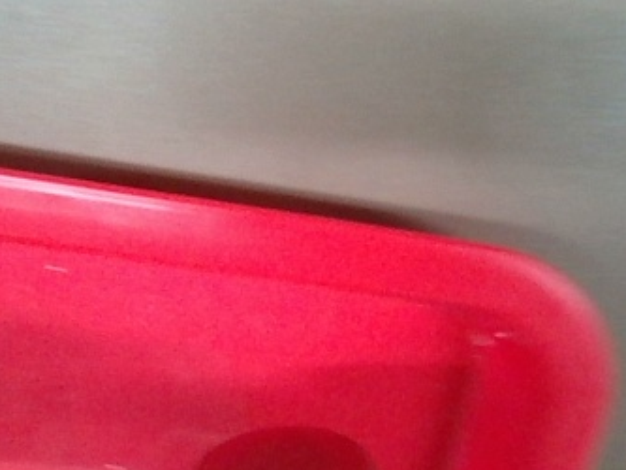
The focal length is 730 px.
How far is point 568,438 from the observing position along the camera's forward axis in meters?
0.167

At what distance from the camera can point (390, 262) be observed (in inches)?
6.07

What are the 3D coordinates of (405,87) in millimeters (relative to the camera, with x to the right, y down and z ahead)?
(22, -34, 175)

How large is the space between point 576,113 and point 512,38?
24 millimetres

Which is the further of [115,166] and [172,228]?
[115,166]

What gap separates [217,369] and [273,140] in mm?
62

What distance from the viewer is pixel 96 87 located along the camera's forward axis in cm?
17.5

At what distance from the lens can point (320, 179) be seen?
0.591 ft

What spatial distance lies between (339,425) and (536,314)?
0.067m

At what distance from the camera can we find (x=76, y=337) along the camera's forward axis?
19.0 centimetres

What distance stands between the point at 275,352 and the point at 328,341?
0.014 metres

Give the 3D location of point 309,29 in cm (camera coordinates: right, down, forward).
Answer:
(-0.1, -4.7, 17.2)

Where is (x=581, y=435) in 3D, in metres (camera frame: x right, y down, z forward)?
(0.064, 0.047, 0.167)

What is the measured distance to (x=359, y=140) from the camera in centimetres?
17.8

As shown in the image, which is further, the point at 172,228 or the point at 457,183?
the point at 457,183

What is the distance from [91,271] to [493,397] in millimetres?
108

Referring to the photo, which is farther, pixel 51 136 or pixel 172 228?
pixel 51 136

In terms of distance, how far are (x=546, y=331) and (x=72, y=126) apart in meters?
0.119

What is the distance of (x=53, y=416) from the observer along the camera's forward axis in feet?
0.644

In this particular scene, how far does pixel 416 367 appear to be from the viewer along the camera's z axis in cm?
19.2

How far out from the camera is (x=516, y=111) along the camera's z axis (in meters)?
0.177
